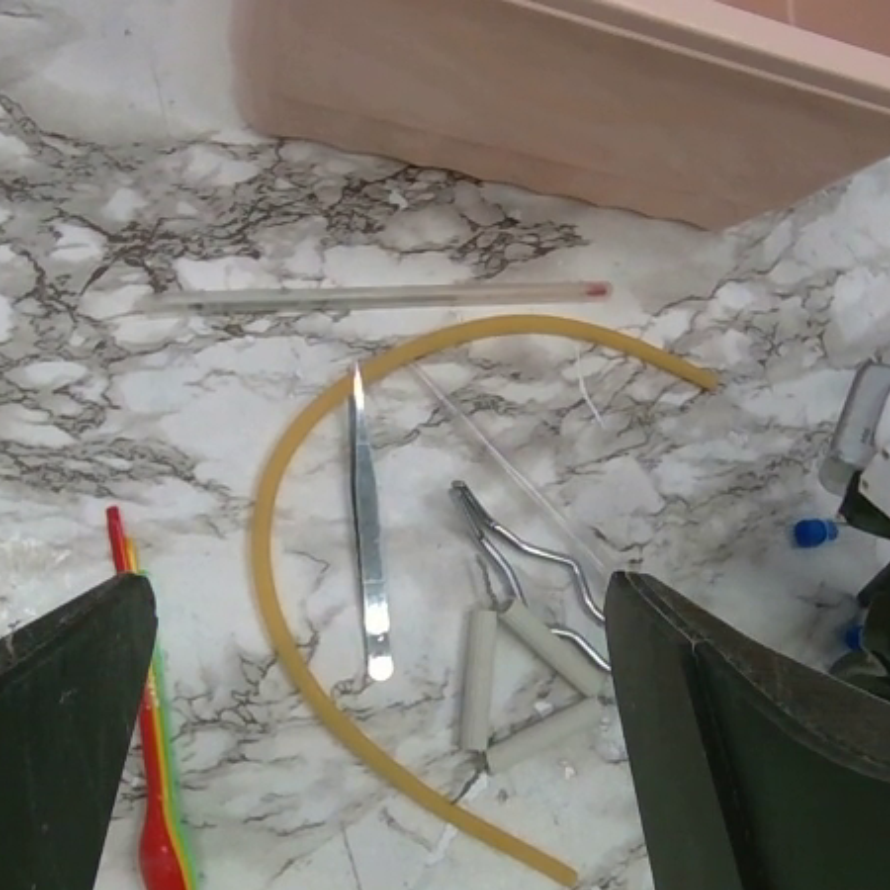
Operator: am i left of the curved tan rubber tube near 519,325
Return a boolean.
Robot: True
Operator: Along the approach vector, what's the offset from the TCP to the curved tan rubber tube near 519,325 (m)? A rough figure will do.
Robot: About 0.21 metres
